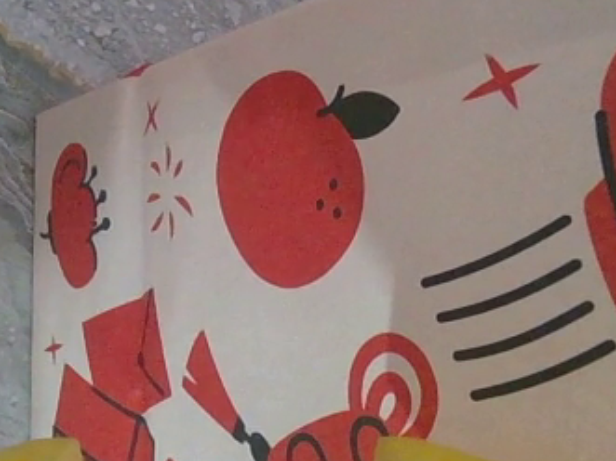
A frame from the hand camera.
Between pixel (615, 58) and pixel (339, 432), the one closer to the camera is pixel (615, 58).
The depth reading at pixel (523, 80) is 8.9 cm.
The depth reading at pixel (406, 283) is 10.2 cm.
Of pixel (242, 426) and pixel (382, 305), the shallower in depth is pixel (382, 305).
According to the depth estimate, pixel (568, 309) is 8.6 cm from the camera.
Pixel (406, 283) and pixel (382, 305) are 0.5 cm apart.
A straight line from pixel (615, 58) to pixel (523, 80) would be 1.1 cm long.
